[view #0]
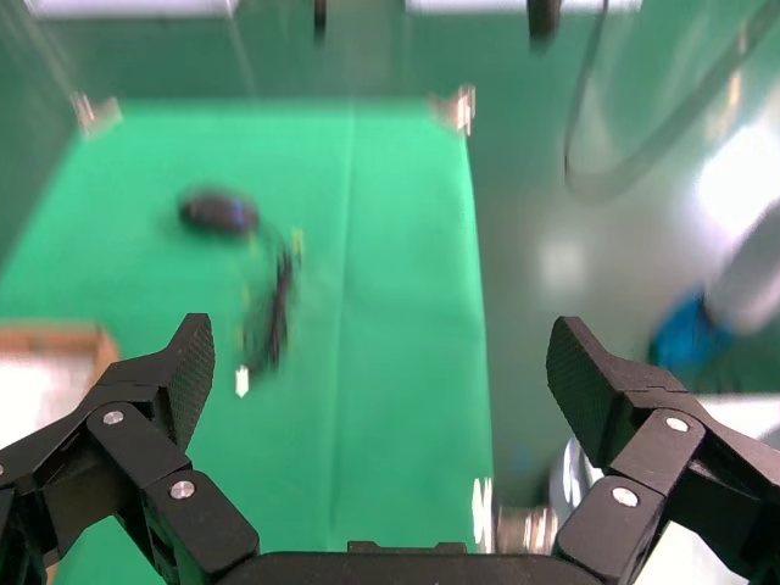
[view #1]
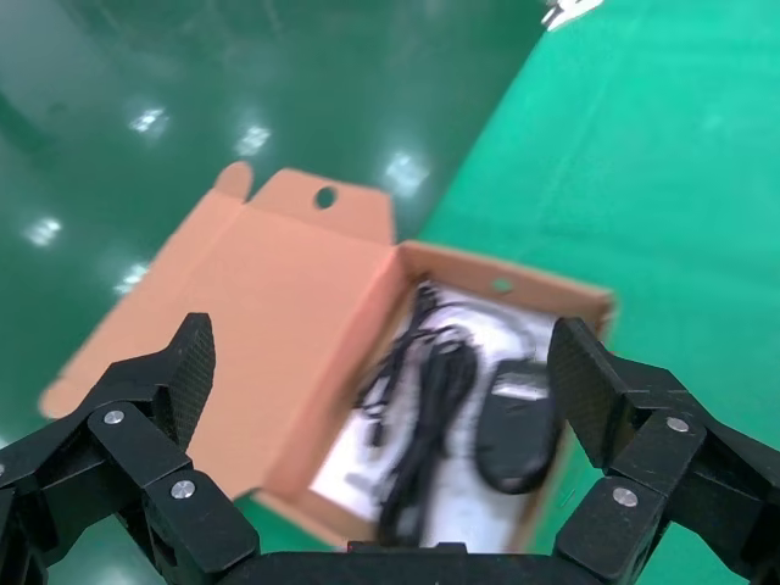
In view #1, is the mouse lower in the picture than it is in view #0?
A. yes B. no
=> A. yes
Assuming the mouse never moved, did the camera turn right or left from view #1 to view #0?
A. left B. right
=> B. right
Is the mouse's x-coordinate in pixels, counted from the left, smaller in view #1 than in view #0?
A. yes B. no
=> B. no
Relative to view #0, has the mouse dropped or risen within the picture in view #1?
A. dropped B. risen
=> A. dropped
